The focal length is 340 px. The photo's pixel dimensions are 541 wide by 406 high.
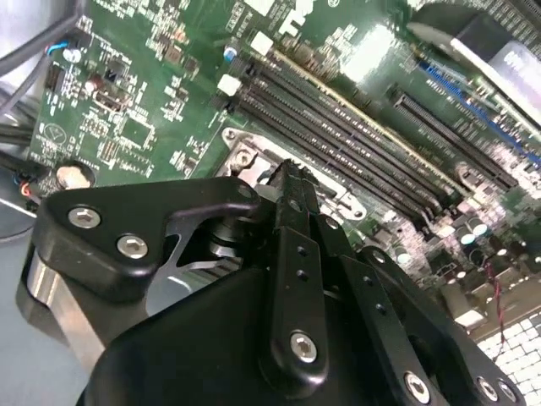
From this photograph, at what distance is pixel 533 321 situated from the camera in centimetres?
20.2

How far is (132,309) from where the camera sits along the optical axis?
0.07m

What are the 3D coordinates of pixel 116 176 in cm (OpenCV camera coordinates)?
(-9.4, -1.6, 20.7)

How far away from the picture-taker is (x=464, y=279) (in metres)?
0.23

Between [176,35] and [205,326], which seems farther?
[176,35]

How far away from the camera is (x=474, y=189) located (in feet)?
0.65

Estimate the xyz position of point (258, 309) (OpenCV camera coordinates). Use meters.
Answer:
(-0.002, 0.024, 0.075)

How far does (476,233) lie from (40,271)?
224 mm

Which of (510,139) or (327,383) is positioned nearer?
(327,383)

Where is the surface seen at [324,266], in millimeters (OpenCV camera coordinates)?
(17, 20, 105)

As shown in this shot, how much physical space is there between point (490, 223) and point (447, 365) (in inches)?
6.38

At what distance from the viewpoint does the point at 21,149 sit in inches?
8.58

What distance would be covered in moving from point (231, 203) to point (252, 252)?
0.74 inches

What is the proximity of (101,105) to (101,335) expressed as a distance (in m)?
0.15

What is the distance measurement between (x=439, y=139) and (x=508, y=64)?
0.266ft

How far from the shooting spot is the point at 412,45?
0.510 ft

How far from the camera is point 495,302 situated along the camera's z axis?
0.22 meters

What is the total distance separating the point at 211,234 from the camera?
4.19 inches

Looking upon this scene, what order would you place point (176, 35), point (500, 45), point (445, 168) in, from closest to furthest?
point (500, 45), point (176, 35), point (445, 168)

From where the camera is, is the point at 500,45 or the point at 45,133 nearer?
the point at 500,45

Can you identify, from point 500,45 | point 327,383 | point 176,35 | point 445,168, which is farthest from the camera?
point 445,168

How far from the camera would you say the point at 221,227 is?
0.348 ft

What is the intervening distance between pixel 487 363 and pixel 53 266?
106 mm
